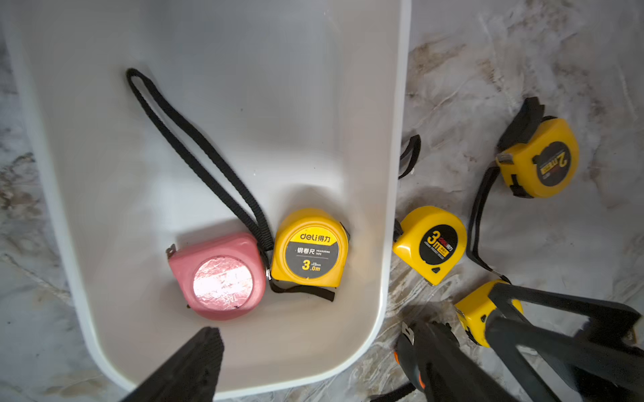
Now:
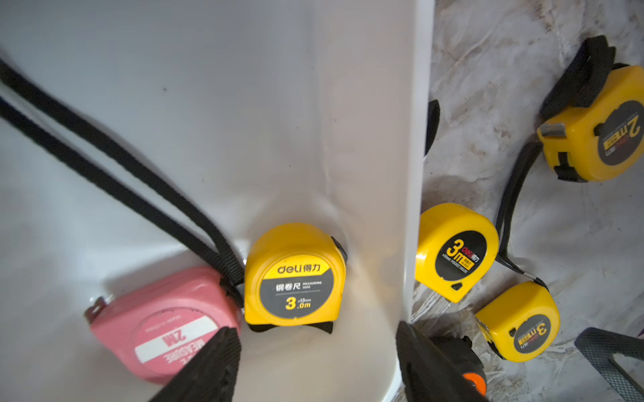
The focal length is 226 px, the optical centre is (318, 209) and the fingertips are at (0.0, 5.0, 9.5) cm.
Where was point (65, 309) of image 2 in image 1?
[150, 248]
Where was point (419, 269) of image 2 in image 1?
[407, 252]
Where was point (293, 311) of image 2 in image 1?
[307, 271]
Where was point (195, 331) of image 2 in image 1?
[235, 277]
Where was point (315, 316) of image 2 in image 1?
[323, 279]
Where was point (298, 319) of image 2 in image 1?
[309, 279]
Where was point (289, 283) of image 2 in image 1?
[307, 248]
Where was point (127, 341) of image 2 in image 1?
[189, 277]
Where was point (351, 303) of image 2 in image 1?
[349, 276]
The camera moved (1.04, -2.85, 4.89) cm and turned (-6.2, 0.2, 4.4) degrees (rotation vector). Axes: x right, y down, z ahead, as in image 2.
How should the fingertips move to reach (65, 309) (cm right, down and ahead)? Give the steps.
In image 1: (150, 248)
Lens distortion: small
Corrected for the turn = (150, 248) rotated by (6.2, -0.2, -4.4) degrees = (154, 236)
Disparity in x = 154 - 65 = 89 px
Pixels from centre = 154 - 318 = -164 px
Depth = (focal length * move right - pixels from centre * move ahead) / disparity = (226 * 1.04 - (-164) * 4.89) / 89 = (235.04 - (-801.96)) / 89 = 1037 / 89 = 11.7 cm
Right of the camera ~ -13.2 cm
Down from the camera ~ 4.8 cm
Offset = (right, down, depth) - fingertips = (-13.2, 4.8, 11.7) - (0.0, 5.0, 9.5) = (-13.2, -0.2, 2.2) cm
If I closed now, would that point be between the fingertips? no
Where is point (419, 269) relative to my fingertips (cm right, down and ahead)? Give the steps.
In image 1: (407, 252)
Lens distortion: small
Corrected for the turn = (407, 252) rotated by (6.2, -0.2, -4.4) degrees = (407, 220)
Disparity in y = 220 - 269 = -49 px
Pixels from centre = 220 - 209 = 11 px
Depth = (focal length * move down - pixels from centre * move ahead) / disparity = (226 * (-2.85) - 11 * 4.89) / (-49) = (-644.1 - 53.79) / (-49) = -697.89 / (-49) = 14.2 cm
Right of the camera ~ 6.4 cm
Down from the camera ~ 3.5 cm
Offset = (right, down, depth) - fingertips = (6.4, 3.5, 14.2) - (0.0, 5.0, 9.5) = (6.4, -1.5, 4.7) cm
If I closed now, would that point be between the fingertips? no
